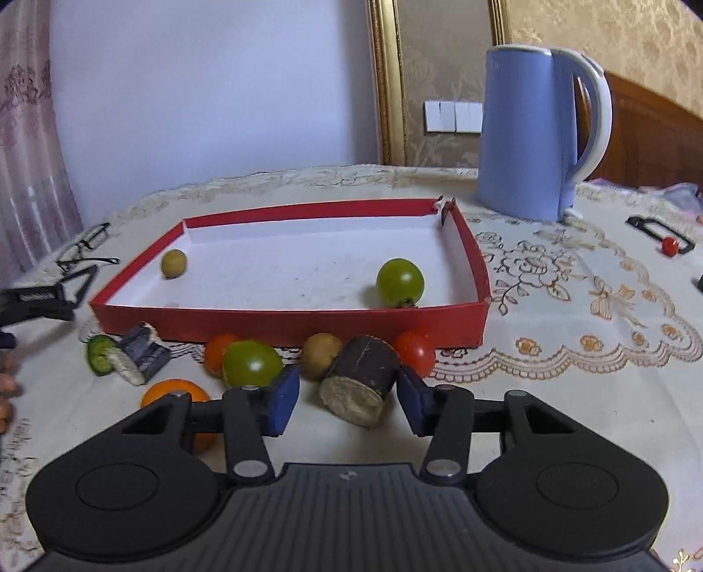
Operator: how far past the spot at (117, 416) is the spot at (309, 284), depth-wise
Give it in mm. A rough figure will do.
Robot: 110 millimeters.
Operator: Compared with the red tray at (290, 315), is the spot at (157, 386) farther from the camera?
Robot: No.
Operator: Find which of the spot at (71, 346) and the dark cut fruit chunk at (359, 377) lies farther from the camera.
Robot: The spot at (71, 346).
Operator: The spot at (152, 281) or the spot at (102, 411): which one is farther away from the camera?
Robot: The spot at (152, 281).
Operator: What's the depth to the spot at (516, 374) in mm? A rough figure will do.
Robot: 170 millimeters.
